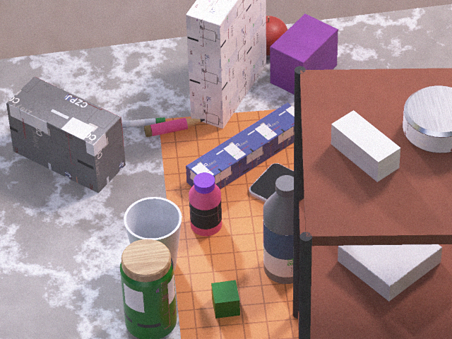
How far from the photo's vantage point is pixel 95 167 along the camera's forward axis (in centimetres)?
277.2

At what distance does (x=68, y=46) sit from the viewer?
3236 millimetres

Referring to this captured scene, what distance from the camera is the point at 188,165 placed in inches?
110.07

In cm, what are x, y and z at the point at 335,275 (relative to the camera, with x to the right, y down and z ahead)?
(13.8, 13.4, 237.3)

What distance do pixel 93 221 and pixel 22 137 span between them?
177 mm

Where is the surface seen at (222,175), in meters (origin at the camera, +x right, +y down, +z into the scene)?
(-0.005, 0.009, 2.795)

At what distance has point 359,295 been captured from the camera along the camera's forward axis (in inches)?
92.51

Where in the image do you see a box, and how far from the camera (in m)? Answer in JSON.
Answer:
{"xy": [390, 265], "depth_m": 2.343}

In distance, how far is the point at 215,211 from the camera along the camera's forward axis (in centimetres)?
271.8

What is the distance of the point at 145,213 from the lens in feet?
8.789

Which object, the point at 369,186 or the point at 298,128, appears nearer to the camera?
the point at 369,186

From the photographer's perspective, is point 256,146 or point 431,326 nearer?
point 431,326

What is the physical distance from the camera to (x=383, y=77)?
2288 mm

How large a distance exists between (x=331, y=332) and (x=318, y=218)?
0.231 metres

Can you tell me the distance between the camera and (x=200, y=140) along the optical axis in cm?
288.4

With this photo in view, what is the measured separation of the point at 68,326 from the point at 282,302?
30.4 cm

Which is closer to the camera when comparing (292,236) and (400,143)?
(400,143)

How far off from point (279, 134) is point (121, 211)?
10.50 inches
